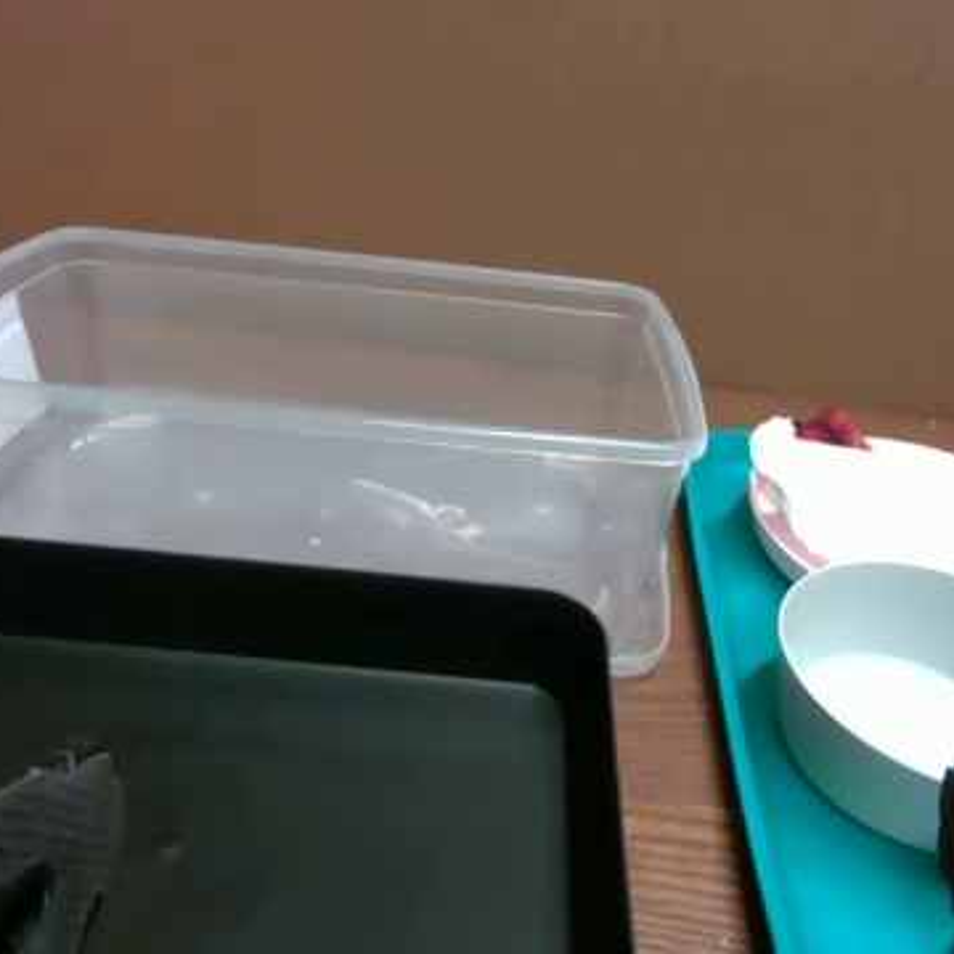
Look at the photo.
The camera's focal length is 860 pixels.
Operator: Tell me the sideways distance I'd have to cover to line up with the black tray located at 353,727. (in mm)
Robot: 66 left
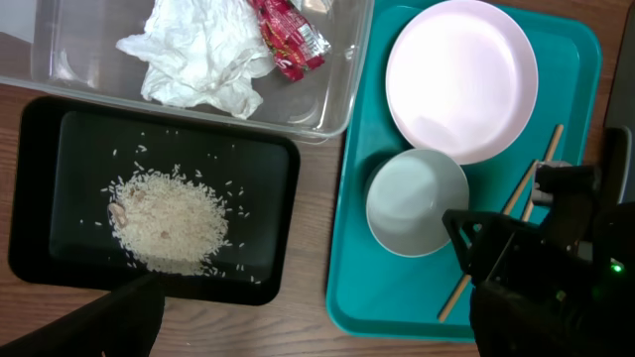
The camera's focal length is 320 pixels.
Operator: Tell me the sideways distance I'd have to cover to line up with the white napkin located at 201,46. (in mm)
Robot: 121 left
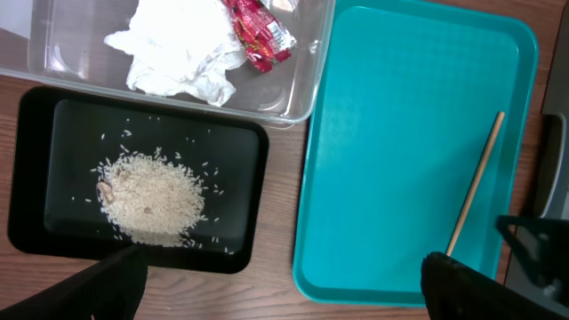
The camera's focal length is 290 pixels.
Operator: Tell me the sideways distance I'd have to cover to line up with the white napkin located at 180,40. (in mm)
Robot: 121 left
